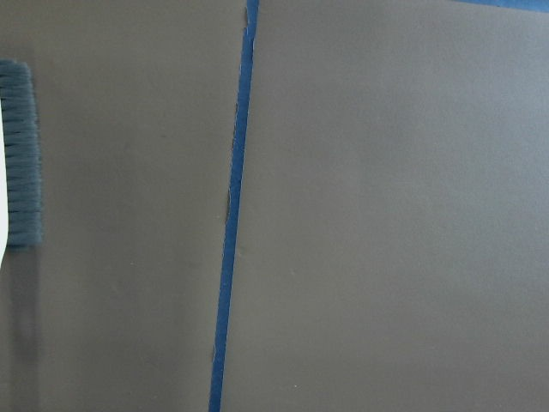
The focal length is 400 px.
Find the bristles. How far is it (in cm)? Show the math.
Location: (20, 154)
Opposite edges: (16, 61), (26, 246)
Size in the image = √((26 − 16)² + (246 − 61)²) = 185 px
Real size ≈ 14.9 cm
Distance = focal length × real size / size in the image = 400 × 14.9 / 185 = 32.2 cm
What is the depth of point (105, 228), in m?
0.330
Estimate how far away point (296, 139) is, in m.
0.328
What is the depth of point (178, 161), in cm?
32.6
